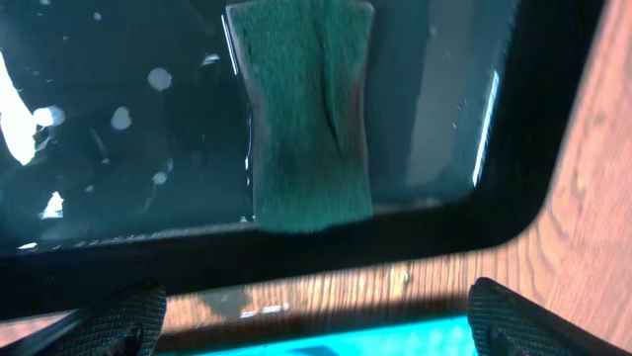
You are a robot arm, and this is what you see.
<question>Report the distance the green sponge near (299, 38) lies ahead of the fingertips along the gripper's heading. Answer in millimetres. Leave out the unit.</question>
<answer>52</answer>
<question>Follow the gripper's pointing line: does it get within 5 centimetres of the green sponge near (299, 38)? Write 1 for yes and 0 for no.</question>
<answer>0</answer>
